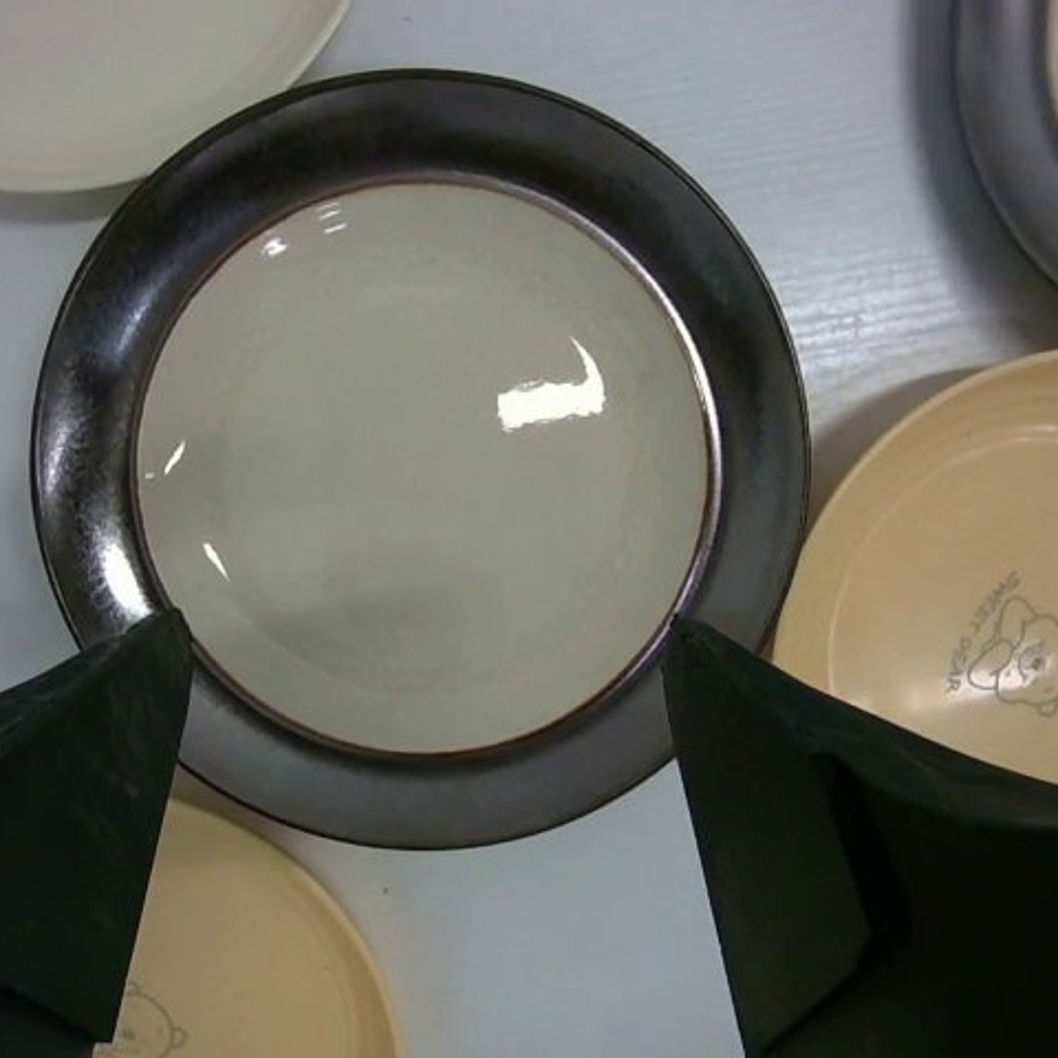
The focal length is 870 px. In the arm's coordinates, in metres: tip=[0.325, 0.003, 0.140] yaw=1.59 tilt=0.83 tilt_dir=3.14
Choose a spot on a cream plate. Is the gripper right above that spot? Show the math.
Cream plate: at (979, 600)
Going straight down, the gripper lands at: (439, 573)
Offset right in the image: about 0.180 m
Offset up in the image: about -0.011 m
Image right, in the arm's axes = (cos(yaw), sin(yaw)) = (cos(1.59), sin(1.59)) = (-0.019, 1.000)
Image up, in the arm's axes = (-sin(yaw), cos(yaw)) = (-1.000, -0.019)
Move = offset right * image right + offset up * image up = 0.180 * (-0.019, 1.000) + (-0.011) * (-1.000, -0.019) = (0.008, 0.180) m
Goal = tip + move = (0.325, 0.003) + (0.008, 0.180) = (0.333, 0.183) m
Distance to move = sqrt(0.008^2 + 0.180^2) = 0.180 m
Lined up (within 0.02 m)? 0.180 >= 0.02, so no
